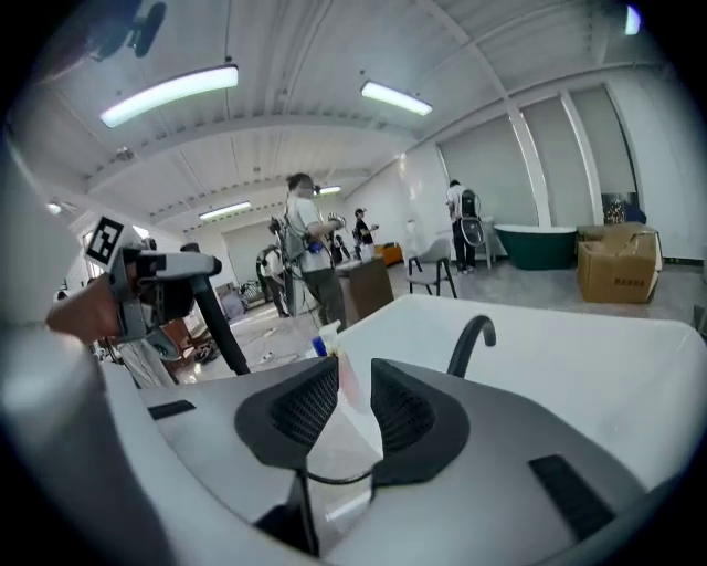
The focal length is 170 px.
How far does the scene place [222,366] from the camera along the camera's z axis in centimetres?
173.9

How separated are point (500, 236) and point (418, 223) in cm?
203.6

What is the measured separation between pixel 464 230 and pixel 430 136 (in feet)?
7.380

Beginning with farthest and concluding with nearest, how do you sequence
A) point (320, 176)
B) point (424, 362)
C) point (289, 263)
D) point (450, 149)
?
point (320, 176) → point (450, 149) → point (289, 263) → point (424, 362)

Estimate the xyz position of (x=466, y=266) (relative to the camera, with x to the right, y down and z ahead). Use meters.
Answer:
(1.908, -0.159, 2.556)

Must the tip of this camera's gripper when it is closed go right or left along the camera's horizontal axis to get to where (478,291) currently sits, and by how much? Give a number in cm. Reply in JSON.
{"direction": "right", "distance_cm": 157.2}

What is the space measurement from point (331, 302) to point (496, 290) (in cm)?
196.3

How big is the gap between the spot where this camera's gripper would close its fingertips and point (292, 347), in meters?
2.111

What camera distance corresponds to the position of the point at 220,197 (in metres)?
2.762

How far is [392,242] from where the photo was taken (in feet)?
15.526

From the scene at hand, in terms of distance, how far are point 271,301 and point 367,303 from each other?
13.440 ft

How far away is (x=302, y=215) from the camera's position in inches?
46.29

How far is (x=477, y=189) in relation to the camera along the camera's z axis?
99.48 inches

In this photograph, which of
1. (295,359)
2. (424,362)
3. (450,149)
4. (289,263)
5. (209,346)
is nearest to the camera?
(424,362)

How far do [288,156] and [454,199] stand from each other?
9.813 ft

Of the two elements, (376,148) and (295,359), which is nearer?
(295,359)

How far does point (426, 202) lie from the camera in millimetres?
3437

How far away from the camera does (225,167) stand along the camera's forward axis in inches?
84.25

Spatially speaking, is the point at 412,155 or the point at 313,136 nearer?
the point at 313,136

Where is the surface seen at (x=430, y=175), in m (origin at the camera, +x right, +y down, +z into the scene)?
(1.615, -2.174, 3.109)

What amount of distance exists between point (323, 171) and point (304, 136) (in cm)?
158.4

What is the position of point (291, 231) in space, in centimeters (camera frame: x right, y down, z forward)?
(-48.9, -34.2, 121.1)

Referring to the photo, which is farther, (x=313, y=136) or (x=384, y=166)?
(x=384, y=166)

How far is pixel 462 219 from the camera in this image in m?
2.181

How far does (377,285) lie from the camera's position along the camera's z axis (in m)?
1.712

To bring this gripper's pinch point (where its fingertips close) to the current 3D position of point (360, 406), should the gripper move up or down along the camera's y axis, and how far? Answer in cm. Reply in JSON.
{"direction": "down", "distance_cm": 30.4}

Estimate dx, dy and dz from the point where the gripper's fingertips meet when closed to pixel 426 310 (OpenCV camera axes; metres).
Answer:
(0.420, 0.142, 0.804)
